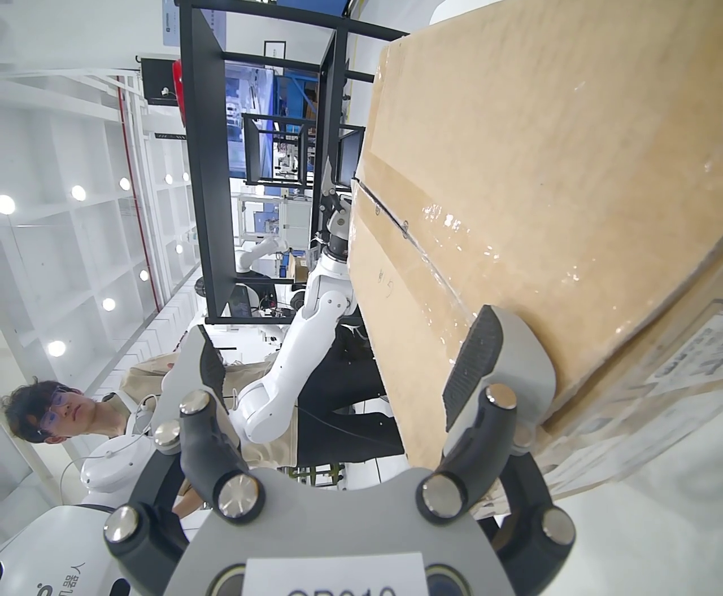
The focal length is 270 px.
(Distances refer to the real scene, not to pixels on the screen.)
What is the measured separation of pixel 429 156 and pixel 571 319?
0.12m

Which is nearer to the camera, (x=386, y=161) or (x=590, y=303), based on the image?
(x=590, y=303)

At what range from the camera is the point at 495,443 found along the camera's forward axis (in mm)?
63

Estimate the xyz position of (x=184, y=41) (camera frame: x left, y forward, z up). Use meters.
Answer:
(0.354, 0.512, 0.522)

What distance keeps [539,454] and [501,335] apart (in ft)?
0.17

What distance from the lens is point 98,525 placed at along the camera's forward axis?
0.33 metres

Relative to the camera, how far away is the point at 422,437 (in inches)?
6.72

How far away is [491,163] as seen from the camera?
11.8 cm

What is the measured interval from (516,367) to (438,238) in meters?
0.10

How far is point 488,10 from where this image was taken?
0.12 m

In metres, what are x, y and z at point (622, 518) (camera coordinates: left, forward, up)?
(-0.206, 0.189, -0.173)

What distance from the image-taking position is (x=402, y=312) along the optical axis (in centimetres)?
20.3

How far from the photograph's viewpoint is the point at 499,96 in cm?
11.5

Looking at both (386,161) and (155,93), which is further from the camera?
(155,93)

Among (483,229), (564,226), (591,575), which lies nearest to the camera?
(564,226)

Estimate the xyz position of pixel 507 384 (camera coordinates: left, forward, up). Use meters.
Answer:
(-0.041, 0.073, -0.024)

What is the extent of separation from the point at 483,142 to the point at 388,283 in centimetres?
13.7

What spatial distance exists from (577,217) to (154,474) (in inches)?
5.71

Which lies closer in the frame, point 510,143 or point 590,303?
point 590,303

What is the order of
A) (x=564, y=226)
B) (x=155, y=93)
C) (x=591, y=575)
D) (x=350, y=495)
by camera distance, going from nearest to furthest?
(x=350, y=495), (x=564, y=226), (x=591, y=575), (x=155, y=93)

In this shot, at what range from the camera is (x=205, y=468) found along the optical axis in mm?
62

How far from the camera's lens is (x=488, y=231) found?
12.1cm

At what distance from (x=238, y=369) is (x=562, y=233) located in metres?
1.02
